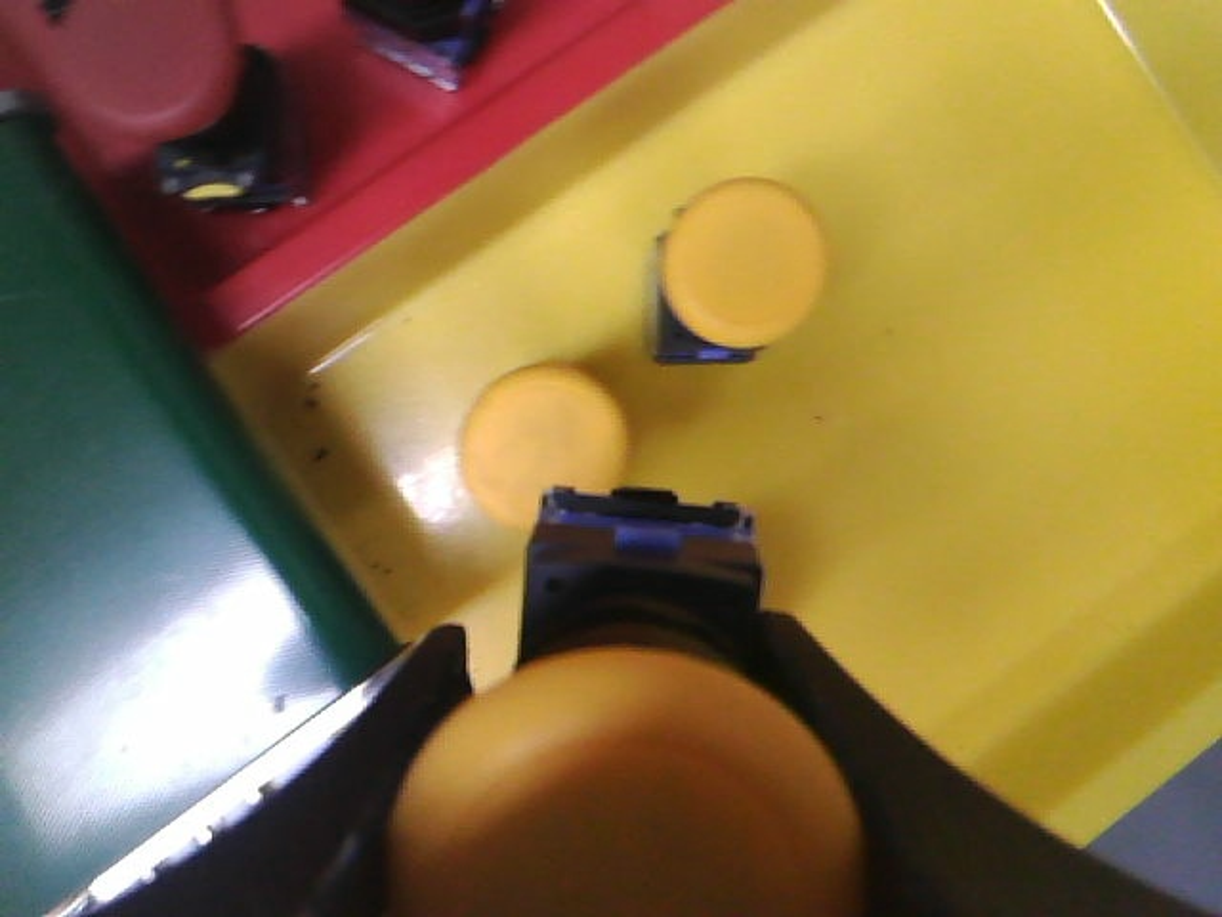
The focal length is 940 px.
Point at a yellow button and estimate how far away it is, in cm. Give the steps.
Position in the image: (745, 253)
Edges: (684, 323), (804, 203)
Apparent span = √((804 − 684)² + (323 − 203)²) = 170 px
Real span ≈ 3.9 cm
Depth = focal length × real span / apparent span = 940 × 3.9 / 170 = 21.6 cm
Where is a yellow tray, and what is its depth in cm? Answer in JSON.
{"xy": [974, 459], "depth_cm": 29.3}
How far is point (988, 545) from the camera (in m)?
0.29
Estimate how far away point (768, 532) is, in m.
0.29
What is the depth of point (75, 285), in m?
0.21
